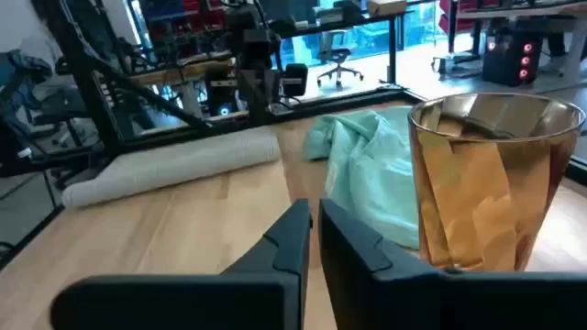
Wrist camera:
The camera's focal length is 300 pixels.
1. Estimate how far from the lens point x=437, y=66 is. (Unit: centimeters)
389.2
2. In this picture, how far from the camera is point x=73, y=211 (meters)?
0.505
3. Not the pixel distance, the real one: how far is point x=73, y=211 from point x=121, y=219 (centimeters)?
11.9
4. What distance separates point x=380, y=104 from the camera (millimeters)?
738
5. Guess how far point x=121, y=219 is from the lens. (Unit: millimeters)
459
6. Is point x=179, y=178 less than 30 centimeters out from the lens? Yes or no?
no
